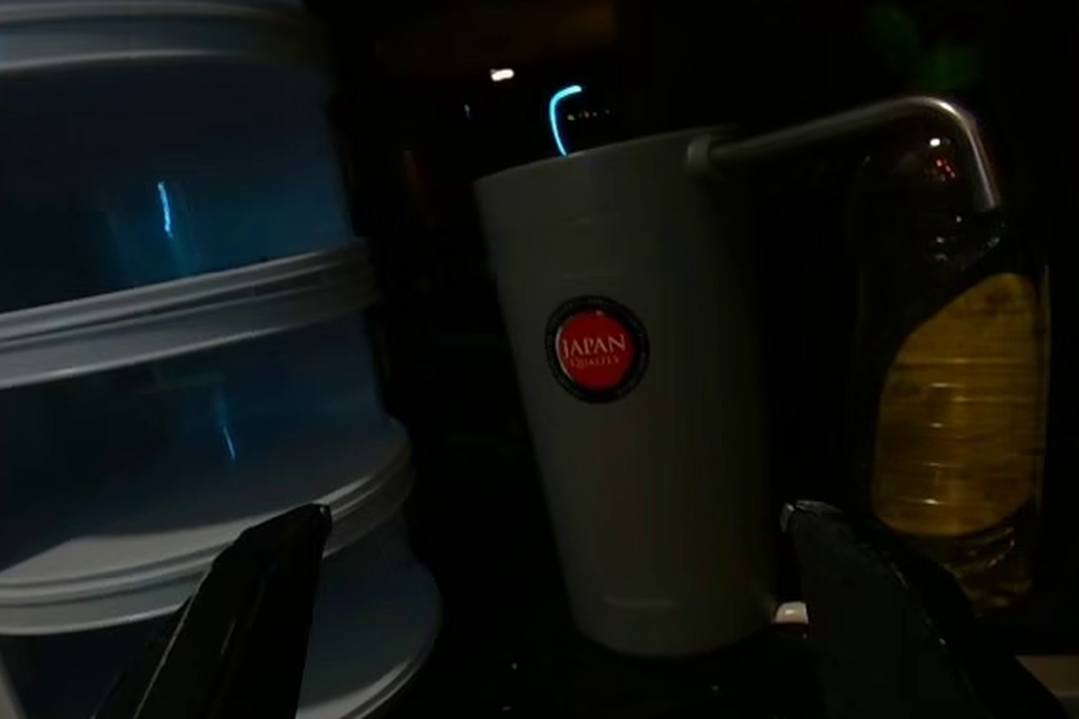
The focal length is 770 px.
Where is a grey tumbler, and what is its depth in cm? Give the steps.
Pixel: (639, 376)
Endpoints: (591, 151), (707, 649)
Size in the image = √((707 − 591)² + (649 − 151)²) = 511 px
True size ≈ 23.3 cm
Distance from the camera = focal length × true size / size in the image = 770 × 23.3 / 511 = 35.1 cm
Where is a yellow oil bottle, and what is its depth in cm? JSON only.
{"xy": [954, 414], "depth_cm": 35.8}
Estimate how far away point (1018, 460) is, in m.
0.354
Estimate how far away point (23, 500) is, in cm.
35.6
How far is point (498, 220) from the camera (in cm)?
33.9
